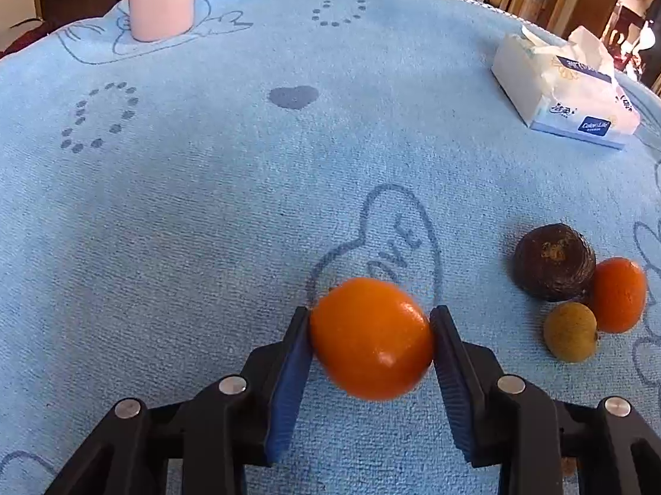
- nearer item, the blue towel-like cloth vs the orange at (373, 343): orange
- required jaw opening for the orange at (373, 343) (cm): 3.5
- 3D dist the orange at (373, 343) to the tissue pack at (564, 90) (cm): 24.6
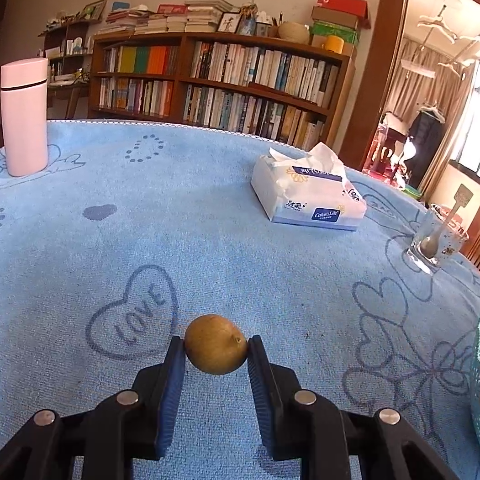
- nearer item, the pink flask vs the small brownish-yellow round fruit at (214, 343): small brownish-yellow round fruit
- 3D dist the small brownish-yellow round fruit at (214, 343) to the bookshelf at (324, 112) (cm): 118.2
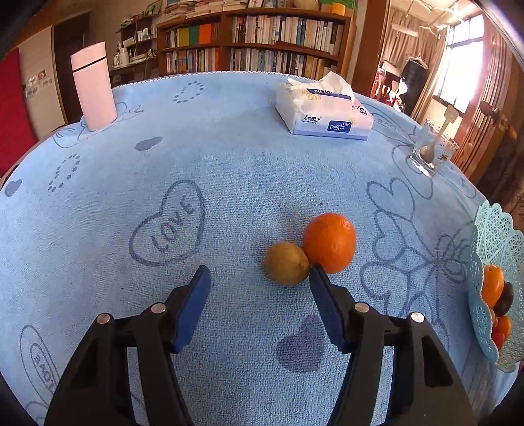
- nearer item, the bookshelf at (222, 45) vs the small brownish-yellow round fruit at (286, 263): small brownish-yellow round fruit
- 3D dist the bookshelf at (222, 45) to the small brownish-yellow round fruit at (286, 263) (cm): 154.0
